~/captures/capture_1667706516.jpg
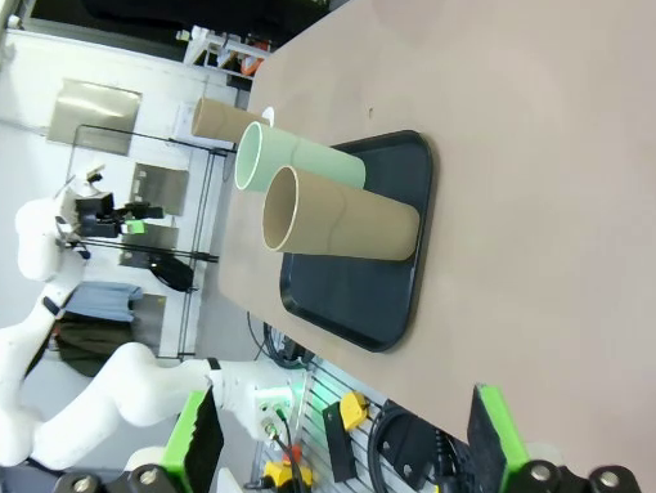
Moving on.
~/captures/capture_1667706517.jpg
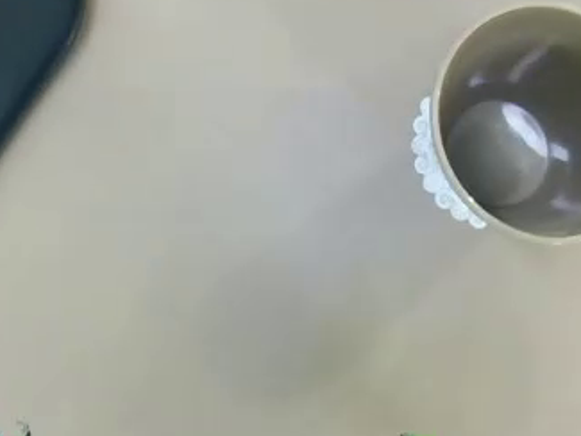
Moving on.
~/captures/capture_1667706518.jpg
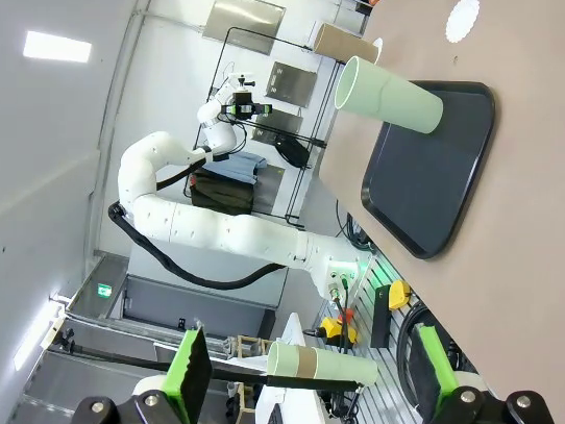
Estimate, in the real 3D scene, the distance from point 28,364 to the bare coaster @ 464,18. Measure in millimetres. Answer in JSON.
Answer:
{"estimate_mm": 4065}
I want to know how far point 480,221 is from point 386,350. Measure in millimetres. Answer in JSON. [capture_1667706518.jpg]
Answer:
{"estimate_mm": 492}
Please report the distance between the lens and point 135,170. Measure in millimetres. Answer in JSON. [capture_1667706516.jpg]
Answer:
{"estimate_mm": 3915}
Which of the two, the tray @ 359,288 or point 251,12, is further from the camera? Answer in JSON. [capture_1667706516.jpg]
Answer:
{"estimate": "point 251,12"}
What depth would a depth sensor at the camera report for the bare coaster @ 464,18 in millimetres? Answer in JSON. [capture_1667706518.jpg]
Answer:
{"estimate_mm": 529}
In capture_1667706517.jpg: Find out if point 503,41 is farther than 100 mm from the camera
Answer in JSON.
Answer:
{"estimate": true}
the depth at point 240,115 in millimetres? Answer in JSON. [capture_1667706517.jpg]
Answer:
{"estimate_mm": 399}
